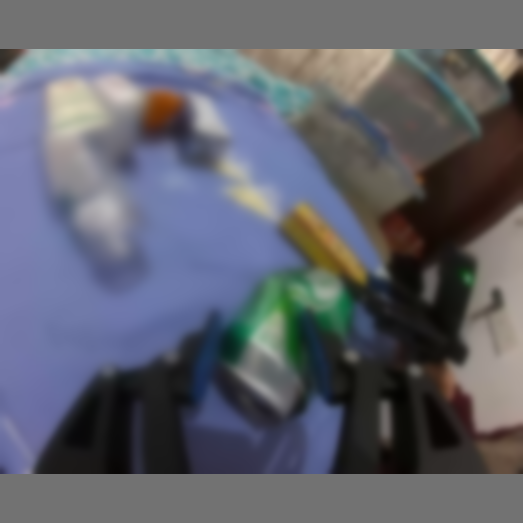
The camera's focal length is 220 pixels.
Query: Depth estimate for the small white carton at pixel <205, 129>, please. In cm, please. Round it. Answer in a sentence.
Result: From where the picture was taken, the small white carton at pixel <205, 129> is about 18 cm away.
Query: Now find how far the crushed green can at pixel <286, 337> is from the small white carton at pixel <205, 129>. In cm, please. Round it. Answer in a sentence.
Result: As the crow flies, the small white carton at pixel <205, 129> to the crushed green can at pixel <286, 337> is 20 cm.
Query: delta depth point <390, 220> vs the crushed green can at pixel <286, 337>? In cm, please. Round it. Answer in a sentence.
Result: Along the viewing axis, point <390, 220> lies beyond the crushed green can at pixel <286, 337> by 101 cm.
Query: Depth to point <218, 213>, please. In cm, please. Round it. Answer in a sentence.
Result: Relative to the camera, point <218, 213> sits at a depth of 20 cm.
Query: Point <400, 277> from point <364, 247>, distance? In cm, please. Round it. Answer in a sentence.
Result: From point <400, 277> to point <364, 247> it is 71 cm.
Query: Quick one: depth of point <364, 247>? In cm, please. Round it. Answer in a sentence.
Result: Point <364, 247> appears at a camera distance of 36 cm.
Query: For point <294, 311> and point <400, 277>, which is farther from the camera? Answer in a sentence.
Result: Ranking point <294, 311> and point <400, 277> by depth, the farther comes out as point <400, 277>.
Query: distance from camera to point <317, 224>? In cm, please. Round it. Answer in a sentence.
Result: The range from the camera to point <317, 224> is 23 cm.
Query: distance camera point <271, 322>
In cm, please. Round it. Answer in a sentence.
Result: The depth at point <271, 322> is 11 cm.
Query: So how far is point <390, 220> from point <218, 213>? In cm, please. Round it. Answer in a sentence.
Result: The direct distance between point <390, 220> and point <218, 213> works out to 123 cm.
